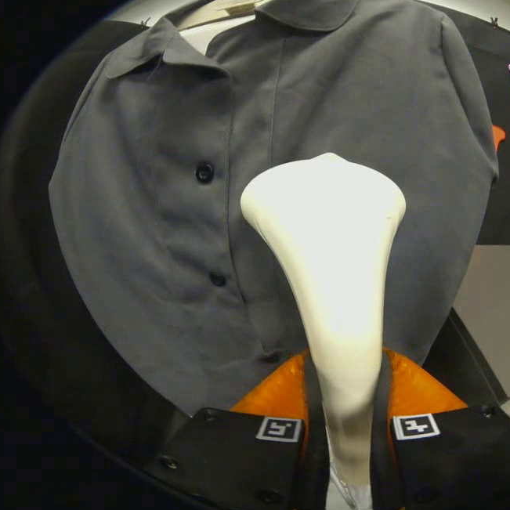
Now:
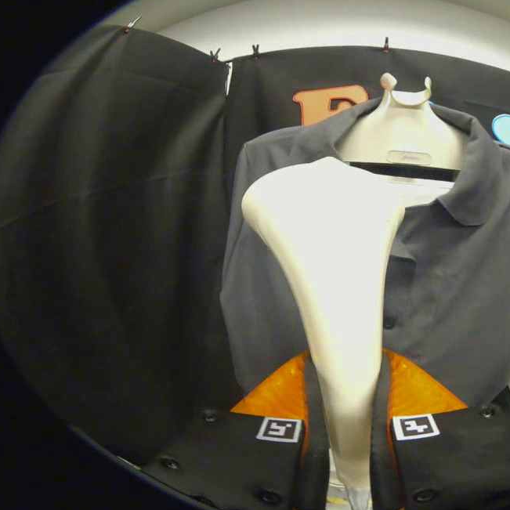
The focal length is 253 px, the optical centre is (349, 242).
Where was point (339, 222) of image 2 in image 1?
moved
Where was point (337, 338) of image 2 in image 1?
moved
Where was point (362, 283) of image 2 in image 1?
moved
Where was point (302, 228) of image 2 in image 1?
moved
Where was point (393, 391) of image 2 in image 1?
on the gripper
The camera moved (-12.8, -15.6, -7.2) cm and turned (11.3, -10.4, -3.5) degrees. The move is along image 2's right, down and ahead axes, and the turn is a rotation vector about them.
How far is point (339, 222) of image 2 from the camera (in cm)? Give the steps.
In image 1: it moved, so can't triangulate
Depth by eye ≈ 12.4 cm
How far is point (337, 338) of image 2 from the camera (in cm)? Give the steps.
In image 1: it moved, so can't triangulate
Depth by eye ≈ 11.0 cm
